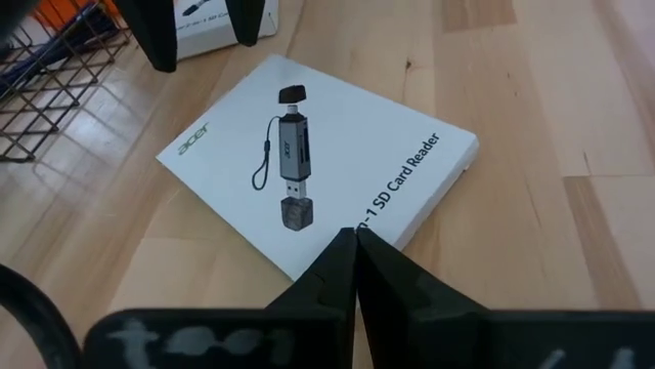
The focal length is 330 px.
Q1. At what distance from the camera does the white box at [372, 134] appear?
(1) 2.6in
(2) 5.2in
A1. (2) 5.2in

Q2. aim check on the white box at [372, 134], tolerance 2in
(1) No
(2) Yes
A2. (2) Yes

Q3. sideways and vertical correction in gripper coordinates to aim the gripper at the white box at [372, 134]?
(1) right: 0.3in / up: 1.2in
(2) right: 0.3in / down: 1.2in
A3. (1) right: 0.3in / up: 1.2in

